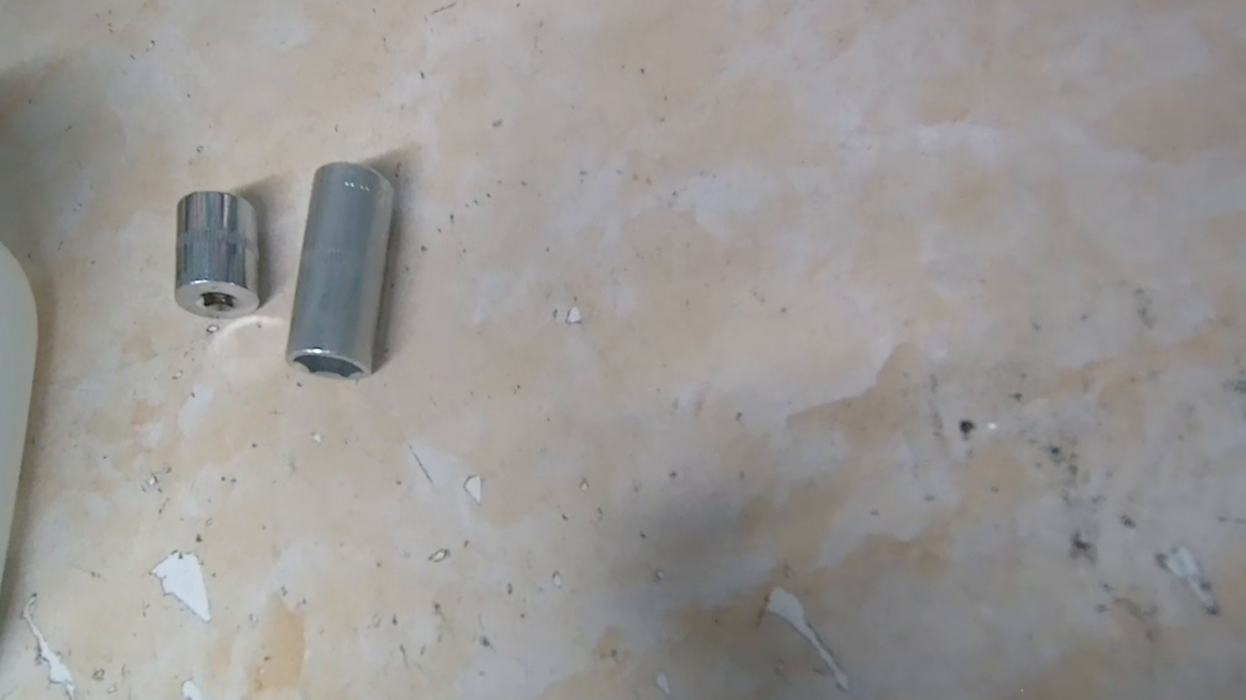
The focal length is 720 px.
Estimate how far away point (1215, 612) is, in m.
0.12
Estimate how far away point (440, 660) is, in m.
0.16
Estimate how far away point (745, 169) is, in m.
0.17
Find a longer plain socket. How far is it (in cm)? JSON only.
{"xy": [343, 268], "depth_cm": 16.8}
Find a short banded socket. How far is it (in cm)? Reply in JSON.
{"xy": [214, 252], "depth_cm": 18.0}
